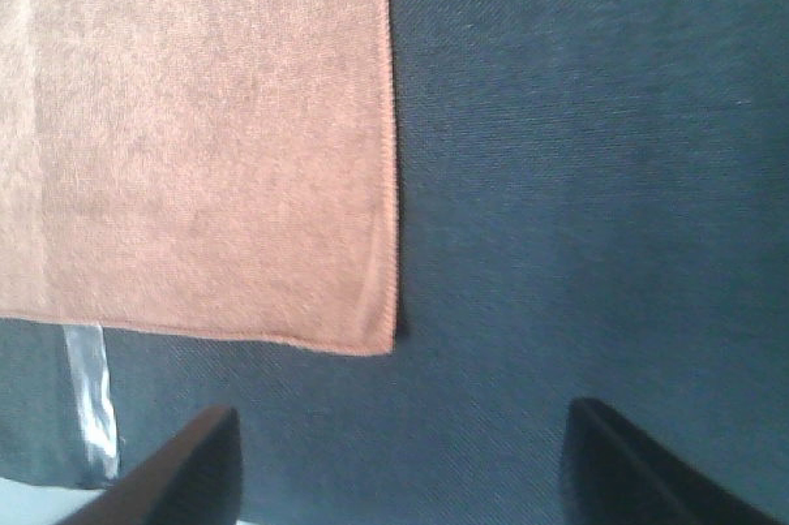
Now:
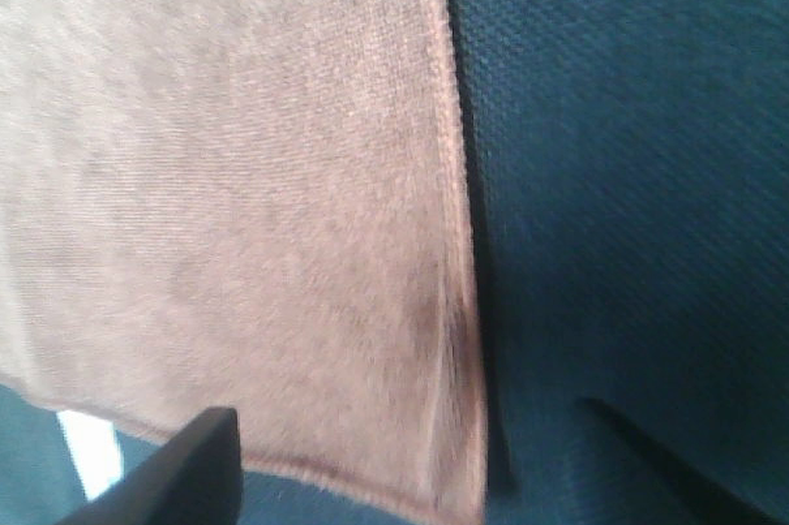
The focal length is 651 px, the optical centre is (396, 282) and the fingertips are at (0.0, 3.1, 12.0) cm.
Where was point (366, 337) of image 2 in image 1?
[327, 253]
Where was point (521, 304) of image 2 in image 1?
[420, 226]
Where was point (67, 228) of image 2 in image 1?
[106, 187]
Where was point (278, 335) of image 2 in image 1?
[266, 256]
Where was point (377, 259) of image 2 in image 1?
[339, 205]
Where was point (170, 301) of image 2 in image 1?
[186, 237]
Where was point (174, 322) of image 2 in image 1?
[187, 251]
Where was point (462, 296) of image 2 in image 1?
[388, 223]
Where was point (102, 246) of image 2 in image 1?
[135, 200]
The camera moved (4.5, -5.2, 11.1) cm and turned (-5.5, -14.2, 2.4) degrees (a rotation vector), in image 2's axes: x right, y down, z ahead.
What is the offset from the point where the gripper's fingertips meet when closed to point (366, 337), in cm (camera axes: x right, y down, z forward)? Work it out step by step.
In image 1: (327, 253)
Lens distortion: small
With the camera's turn undone = (327, 253) rotated by (5.5, 14.2, -2.4) degrees = (487, 189)
Parallax in y = 189 - 337 = -148 px
Pixels from centre = 189 - 282 = -93 px
Depth = (focal length × move down - pixels from centre × move ahead) / parallax = (651 × (-5.2) - (-93) × 11.1) / (-148) = (-3385.2 - (-1032.3)) / (-148) = -2352.9 / (-148) = 15.9 cm
Right of the camera = (x - centre x) × depth / focal length = (366 - 396) × 15.9 / 651 = -0.7 cm
Down from the camera = (y - centre y) × depth / focal length = (337 - 282) × 15.9 / 651 = 1.3 cm
Offset = (right, down, depth) - fingertips = (-0.7, 1.3, 15.9) - (0.0, 3.1, 12.0) = (-0.7, -1.8, 3.9) cm
Would closing now pinch that exact spot? no
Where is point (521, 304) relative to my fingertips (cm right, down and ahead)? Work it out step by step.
In image 1: (420, 226)
Lens distortion: small
With the camera's turn undone = (420, 226) rotated by (5.5, 14.2, -2.4) degrees = (584, 154)
Parallax in y = 154 - 304 = -150 px
Pixels from centre = 154 - 282 = -128 px
Depth = (focal length × move down - pixels from centre × move ahead) / parallax = (651 × (-5.2) - (-128) × 11.1) / (-150) = (-3385.2 - (-1420.8)) / (-150) = -1964.4 / (-150) = 13.1 cm
Right of the camera = (x - centre x) × depth / focal length = (521 - 396) × 13.1 / 651 = 2.5 cm
Down from the camera = (y - centre y) × depth / focal length = (304 - 282) × 13.1 / 651 = 0.4 cm
Offset = (right, down, depth) - fingertips = (2.5, 0.4, 13.1) - (0.0, 3.1, 12.0) = (2.5, -2.7, 1.1) cm
Would closing now pinch that exact spot? no
